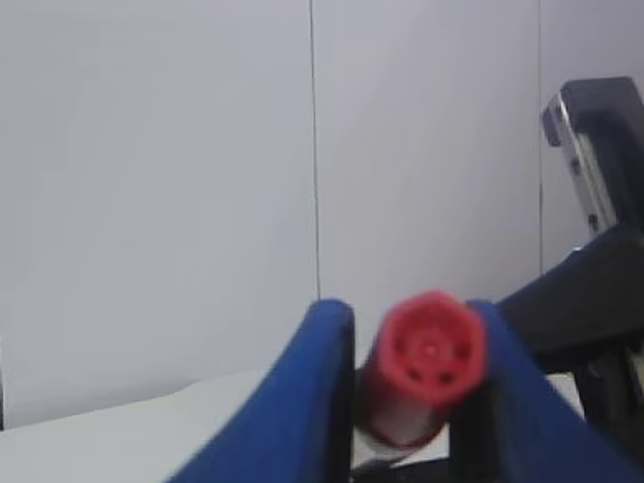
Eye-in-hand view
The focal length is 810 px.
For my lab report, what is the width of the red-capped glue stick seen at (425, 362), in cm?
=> The red-capped glue stick seen at (425, 362): about 1.1cm.
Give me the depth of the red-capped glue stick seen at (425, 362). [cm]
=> Looks like 9.1cm.
